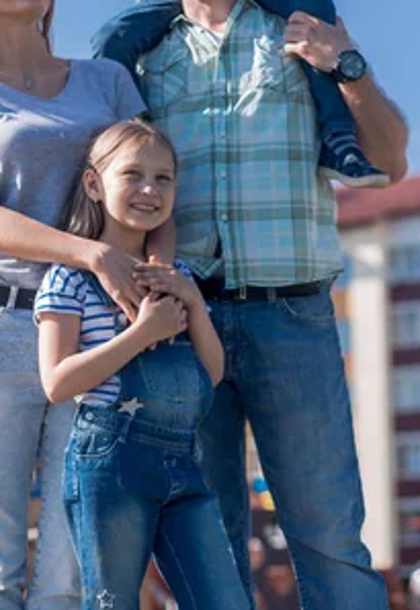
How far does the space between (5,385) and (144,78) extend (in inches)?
37.8

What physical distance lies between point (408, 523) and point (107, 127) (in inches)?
2422

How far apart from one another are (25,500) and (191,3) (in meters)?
1.42

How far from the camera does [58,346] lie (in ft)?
12.7

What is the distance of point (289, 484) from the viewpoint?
13.8 ft

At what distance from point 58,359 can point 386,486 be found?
2399 inches

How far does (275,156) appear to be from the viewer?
4282mm

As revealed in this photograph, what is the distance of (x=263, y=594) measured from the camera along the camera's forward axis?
37.0ft

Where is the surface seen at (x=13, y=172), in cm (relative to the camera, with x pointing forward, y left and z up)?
(422, 50, 34)

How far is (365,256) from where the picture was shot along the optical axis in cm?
6419

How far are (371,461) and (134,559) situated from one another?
201 ft

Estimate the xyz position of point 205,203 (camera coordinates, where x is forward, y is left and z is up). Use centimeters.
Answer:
(426, 1, 26)

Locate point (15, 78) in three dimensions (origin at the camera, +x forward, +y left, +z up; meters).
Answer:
(4.39, 0.51, 0.60)

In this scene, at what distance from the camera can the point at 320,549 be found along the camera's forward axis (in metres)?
4.19

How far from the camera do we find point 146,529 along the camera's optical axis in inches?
151

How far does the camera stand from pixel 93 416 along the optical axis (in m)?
3.86

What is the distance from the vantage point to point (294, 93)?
4.35m

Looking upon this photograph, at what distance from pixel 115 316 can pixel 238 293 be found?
16.7 inches
